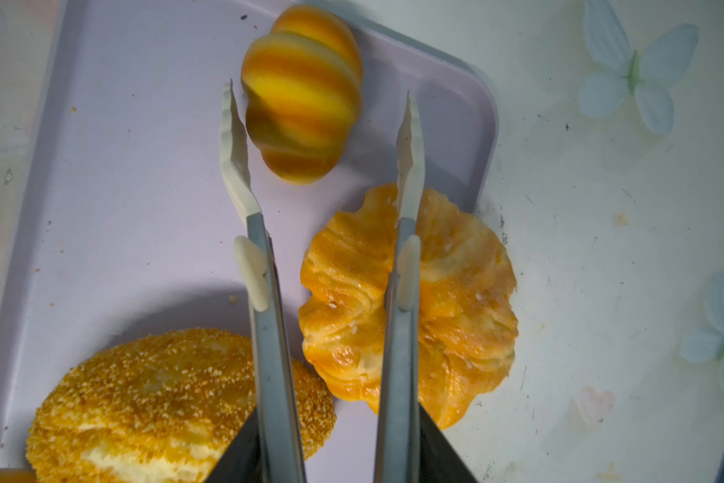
Input: After a forward step of 5 inches, would the gripper's fingertips sit beyond the blurred striped roll at (301, 98)?
Output: yes
Input: Is the blurred striped roll at (301, 98) on the right-hand or left-hand side of the seeded loaf at (170, 395) in this picture?
Output: right
Input: Which vertical direction in the frame gets the seeded loaf at (170, 395) over to the blurred striped roll at (301, 98)?
Output: up
